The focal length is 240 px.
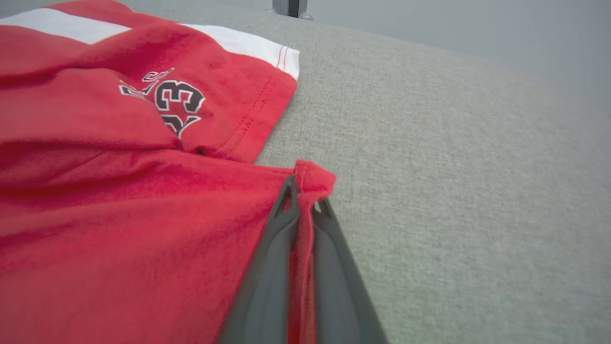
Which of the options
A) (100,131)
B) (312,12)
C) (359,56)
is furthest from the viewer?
(312,12)

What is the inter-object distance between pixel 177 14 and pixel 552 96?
37.9cm

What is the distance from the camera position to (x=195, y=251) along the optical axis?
90 mm

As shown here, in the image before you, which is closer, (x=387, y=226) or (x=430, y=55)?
(x=387, y=226)

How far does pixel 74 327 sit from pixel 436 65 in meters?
0.295

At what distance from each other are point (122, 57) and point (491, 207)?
0.224 m

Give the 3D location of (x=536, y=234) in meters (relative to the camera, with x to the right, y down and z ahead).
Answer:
(0.131, 0.037, 0.125)

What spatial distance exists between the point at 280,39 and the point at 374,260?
0.193 m

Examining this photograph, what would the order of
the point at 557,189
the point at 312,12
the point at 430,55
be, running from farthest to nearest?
the point at 312,12 > the point at 430,55 > the point at 557,189

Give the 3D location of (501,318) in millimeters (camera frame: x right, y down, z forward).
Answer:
(88, 67, 99)

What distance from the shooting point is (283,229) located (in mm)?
75

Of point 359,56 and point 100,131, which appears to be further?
point 359,56

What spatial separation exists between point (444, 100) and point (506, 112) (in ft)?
0.186

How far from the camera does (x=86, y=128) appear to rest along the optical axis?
91 millimetres

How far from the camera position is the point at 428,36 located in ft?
1.646

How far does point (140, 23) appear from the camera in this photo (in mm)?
147

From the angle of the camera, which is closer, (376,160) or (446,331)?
(446,331)

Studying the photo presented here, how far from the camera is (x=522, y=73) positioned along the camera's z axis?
0.795 ft

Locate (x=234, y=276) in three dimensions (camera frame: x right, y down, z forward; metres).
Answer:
(-0.027, 0.041, 0.089)

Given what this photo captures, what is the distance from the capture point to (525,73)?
24.4 centimetres

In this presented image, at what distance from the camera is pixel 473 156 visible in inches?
5.94

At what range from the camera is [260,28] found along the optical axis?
0.707ft

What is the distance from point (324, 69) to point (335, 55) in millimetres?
29
